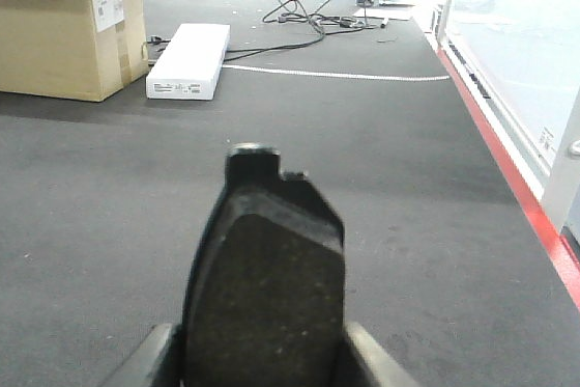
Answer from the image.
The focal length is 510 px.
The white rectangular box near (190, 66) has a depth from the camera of 112.8 centimeters.
